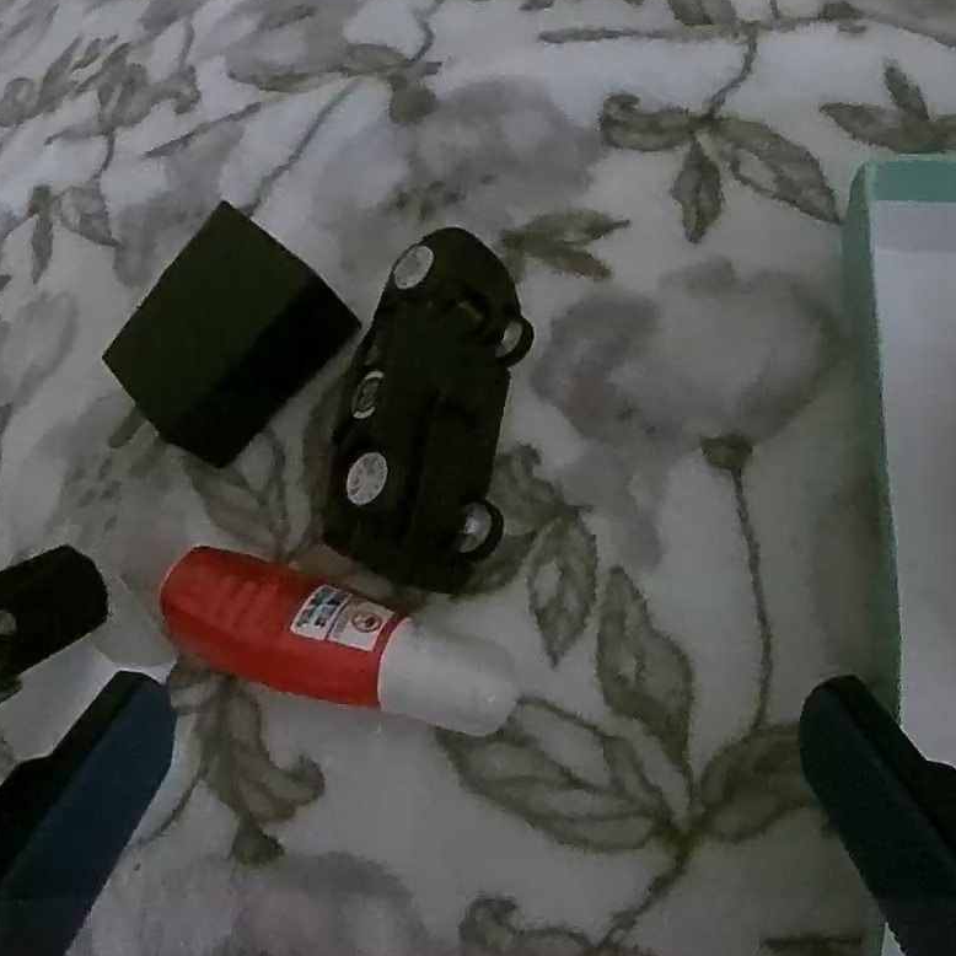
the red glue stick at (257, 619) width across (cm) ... 2
